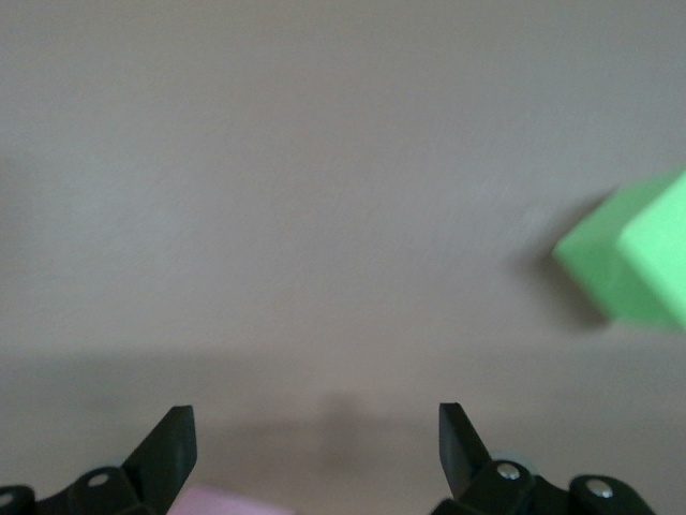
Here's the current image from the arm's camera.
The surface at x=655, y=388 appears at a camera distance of 25.5 centimeters.
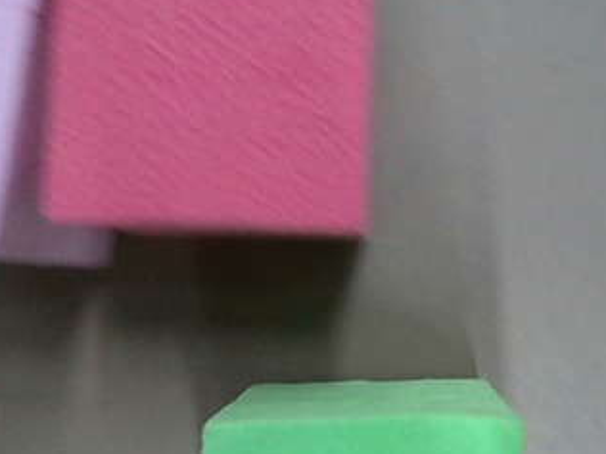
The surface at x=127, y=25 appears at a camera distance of 14.5 centimeters.
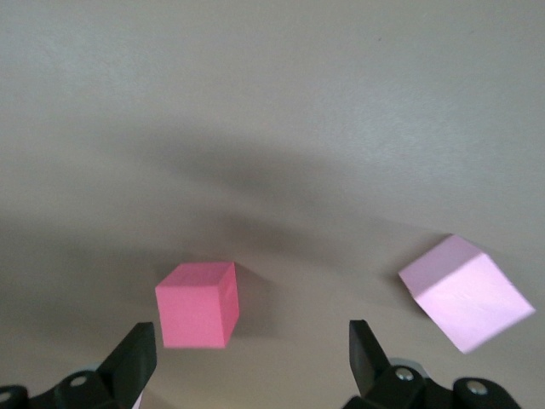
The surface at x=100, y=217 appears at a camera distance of 35.0 centimeters.
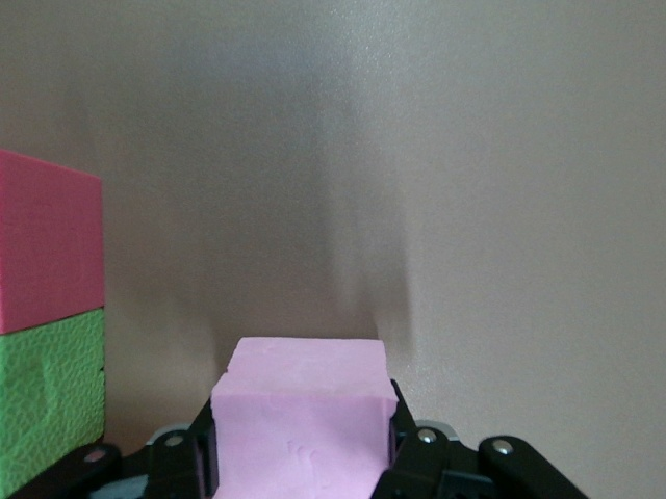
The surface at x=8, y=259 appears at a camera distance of 12.8 centimeters.
